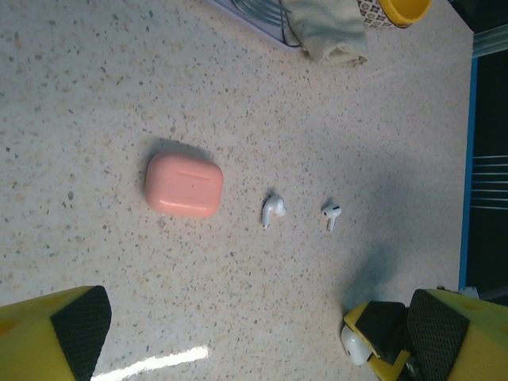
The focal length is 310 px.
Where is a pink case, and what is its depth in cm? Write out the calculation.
Pixel: (184, 185)
Endpoints: (146, 179), (222, 190)
Span in pixels = √((222 − 146)² + (190 − 179)²) = 77 px
Actual span ≈ 5.8 cm
Distance = focal length × actual span ÷ span in pixels = 310 × 5.8 ÷ 77 = 23.4 cm
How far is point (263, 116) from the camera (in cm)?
29.4
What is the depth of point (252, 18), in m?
0.276
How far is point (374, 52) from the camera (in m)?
0.413
